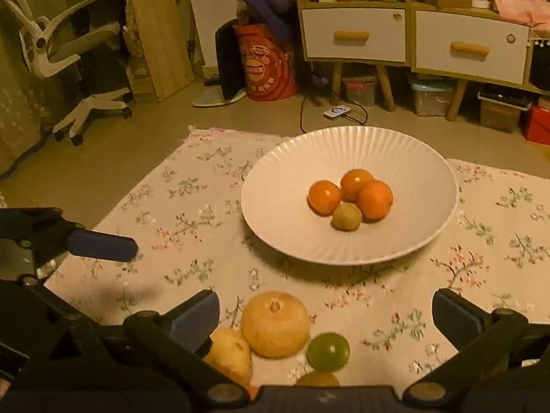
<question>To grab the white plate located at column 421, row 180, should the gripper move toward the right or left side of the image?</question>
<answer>right</answer>
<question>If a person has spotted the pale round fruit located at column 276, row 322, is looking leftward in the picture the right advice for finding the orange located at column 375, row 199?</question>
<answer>no</answer>
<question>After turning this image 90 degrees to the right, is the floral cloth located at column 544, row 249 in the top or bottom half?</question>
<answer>bottom</answer>
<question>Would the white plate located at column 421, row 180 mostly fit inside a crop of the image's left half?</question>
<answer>no</answer>
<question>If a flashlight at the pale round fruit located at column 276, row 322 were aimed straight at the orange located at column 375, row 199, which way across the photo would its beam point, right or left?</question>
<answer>right</answer>
